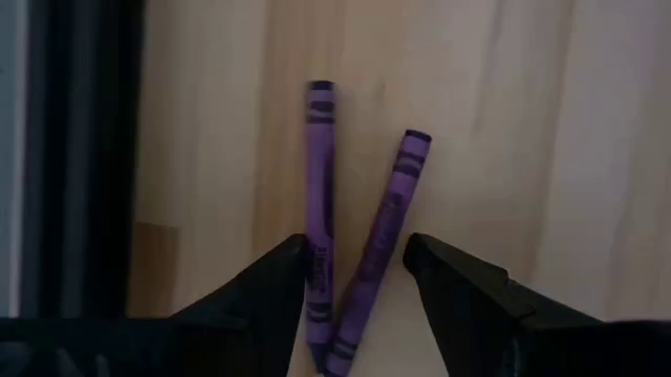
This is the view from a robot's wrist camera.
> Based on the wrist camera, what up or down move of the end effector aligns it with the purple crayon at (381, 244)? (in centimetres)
0.9 up
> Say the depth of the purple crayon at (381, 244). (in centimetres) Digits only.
9.5
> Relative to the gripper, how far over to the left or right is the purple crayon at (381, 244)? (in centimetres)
0.2 right
